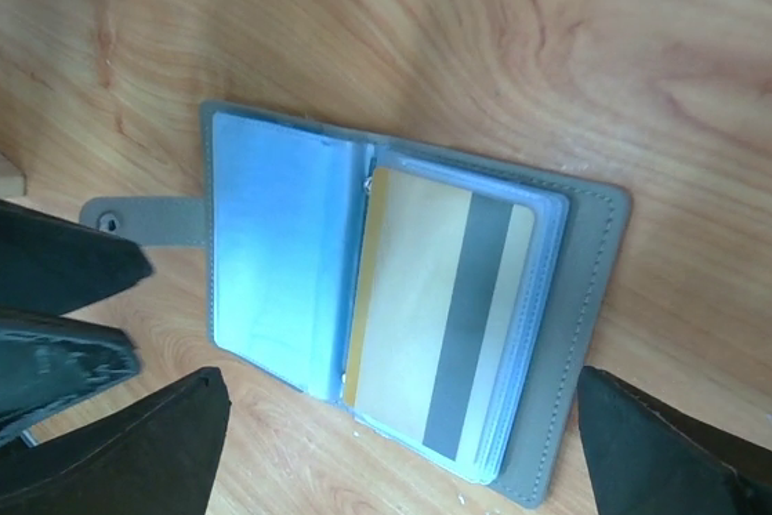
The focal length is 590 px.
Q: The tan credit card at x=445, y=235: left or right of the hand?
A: Right
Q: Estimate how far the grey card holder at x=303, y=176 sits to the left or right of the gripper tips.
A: 2.7cm left
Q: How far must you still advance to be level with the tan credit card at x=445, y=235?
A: 4.8cm
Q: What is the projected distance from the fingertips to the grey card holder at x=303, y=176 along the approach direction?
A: 8.1cm
